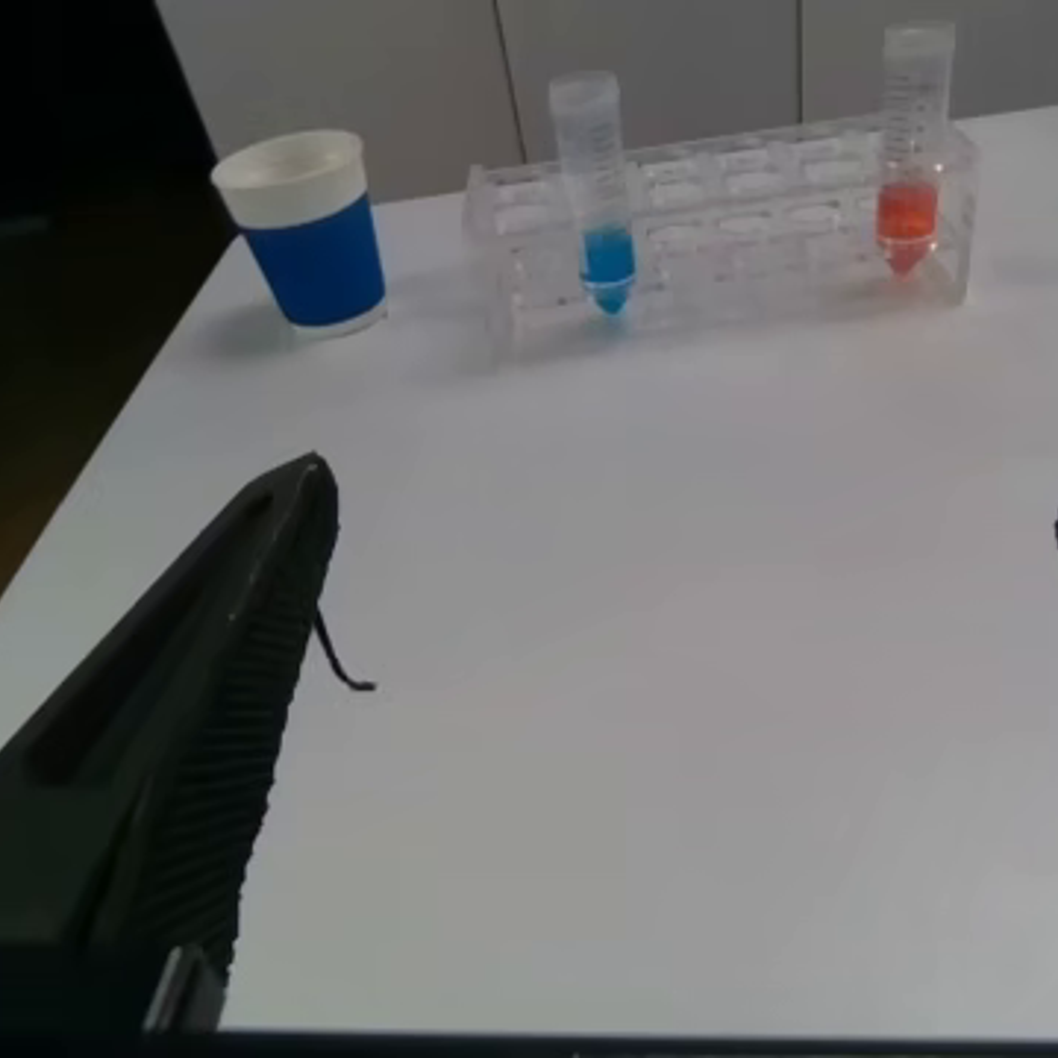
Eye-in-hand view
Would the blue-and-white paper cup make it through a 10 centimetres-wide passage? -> Yep.
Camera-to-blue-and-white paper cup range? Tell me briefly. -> Depth: 46 centimetres.
